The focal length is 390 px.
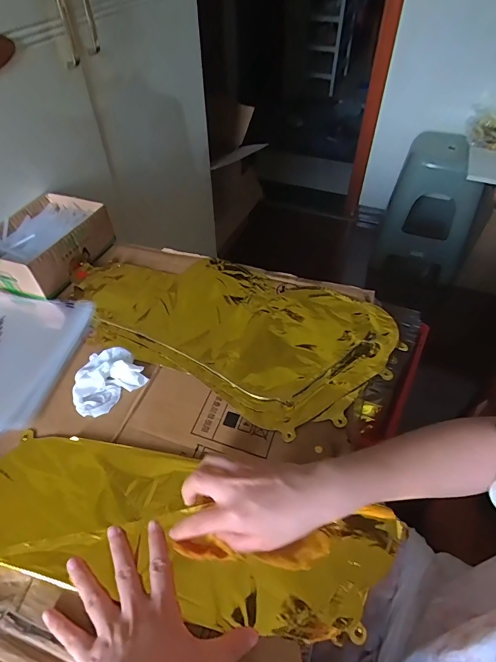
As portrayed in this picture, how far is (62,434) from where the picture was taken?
0.433 metres

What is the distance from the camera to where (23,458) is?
41.6cm

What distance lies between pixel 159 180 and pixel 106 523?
3.809 ft

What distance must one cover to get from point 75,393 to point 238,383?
0.642ft

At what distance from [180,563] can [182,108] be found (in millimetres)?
1179

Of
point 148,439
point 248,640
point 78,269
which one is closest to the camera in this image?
point 248,640

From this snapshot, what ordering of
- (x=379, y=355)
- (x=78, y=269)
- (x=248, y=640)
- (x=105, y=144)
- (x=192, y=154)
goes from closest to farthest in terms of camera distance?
(x=248, y=640) → (x=379, y=355) → (x=78, y=269) → (x=105, y=144) → (x=192, y=154)

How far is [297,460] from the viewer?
0.420 m

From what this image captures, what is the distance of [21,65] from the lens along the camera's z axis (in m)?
0.605

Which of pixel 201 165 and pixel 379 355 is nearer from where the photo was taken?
pixel 379 355

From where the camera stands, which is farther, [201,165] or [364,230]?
[364,230]

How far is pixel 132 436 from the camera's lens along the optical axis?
43.3 cm

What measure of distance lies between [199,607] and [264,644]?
0.061m

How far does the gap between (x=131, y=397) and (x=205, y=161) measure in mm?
1051

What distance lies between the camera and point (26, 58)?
607 millimetres

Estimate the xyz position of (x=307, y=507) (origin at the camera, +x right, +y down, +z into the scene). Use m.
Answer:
(0.050, 0.149, 0.325)

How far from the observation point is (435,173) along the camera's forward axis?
5.873 ft

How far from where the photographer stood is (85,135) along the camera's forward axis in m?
0.739

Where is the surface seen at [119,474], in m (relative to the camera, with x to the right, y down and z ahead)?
(-0.134, 0.150, 0.399)

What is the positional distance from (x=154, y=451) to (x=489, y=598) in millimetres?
343

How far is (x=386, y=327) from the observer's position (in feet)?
1.831

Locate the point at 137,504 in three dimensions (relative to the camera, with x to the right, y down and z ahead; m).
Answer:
(-0.110, 0.173, 0.381)

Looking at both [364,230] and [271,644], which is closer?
[271,644]
